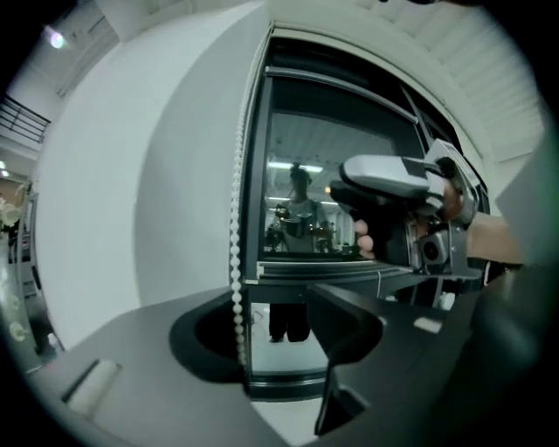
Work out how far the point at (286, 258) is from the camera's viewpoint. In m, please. 0.345 metres.
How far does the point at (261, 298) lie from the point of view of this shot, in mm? 304 millimetres.
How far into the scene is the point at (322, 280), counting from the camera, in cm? 32.1 centimetres.
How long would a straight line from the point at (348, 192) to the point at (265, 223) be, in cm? 24.9 centimetres.
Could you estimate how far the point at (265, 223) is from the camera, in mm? 358 millimetres.
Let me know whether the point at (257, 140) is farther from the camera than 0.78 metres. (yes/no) No.
